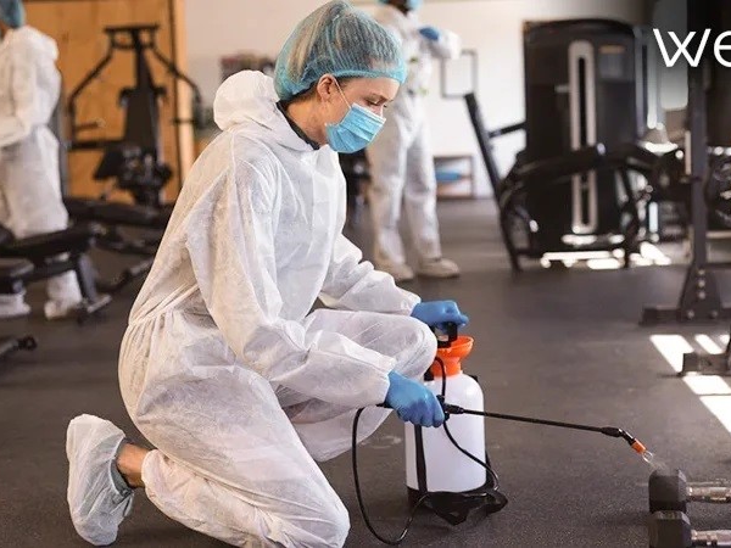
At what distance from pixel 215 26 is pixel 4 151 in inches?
306

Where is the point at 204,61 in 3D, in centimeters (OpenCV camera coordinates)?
(-186, -245, 1288)

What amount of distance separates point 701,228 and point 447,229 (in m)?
4.72

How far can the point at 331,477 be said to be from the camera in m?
2.87

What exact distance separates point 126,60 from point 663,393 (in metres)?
9.28

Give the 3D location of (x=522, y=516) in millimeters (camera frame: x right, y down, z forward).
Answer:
(354, 550, 2509)

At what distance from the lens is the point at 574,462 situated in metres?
2.91

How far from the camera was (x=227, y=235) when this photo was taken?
2.12m

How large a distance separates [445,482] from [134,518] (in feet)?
2.44

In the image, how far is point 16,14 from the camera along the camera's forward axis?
5.34 metres

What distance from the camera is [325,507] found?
7.22 ft

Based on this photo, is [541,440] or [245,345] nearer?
[245,345]

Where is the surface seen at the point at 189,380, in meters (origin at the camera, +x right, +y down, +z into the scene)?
(-0.35, 0.21, 2.25)

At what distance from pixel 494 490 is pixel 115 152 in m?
5.81

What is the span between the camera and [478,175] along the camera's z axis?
41.9 feet

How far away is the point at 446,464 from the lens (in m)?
2.54

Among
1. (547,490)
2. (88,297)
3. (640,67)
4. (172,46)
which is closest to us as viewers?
(547,490)

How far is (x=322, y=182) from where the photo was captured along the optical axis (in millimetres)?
2329

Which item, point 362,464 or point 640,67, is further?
point 640,67

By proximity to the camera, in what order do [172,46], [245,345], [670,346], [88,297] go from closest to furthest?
1. [245,345]
2. [670,346]
3. [88,297]
4. [172,46]

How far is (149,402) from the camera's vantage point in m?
2.28

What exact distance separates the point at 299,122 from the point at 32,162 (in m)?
3.47

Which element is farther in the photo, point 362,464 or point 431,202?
point 431,202
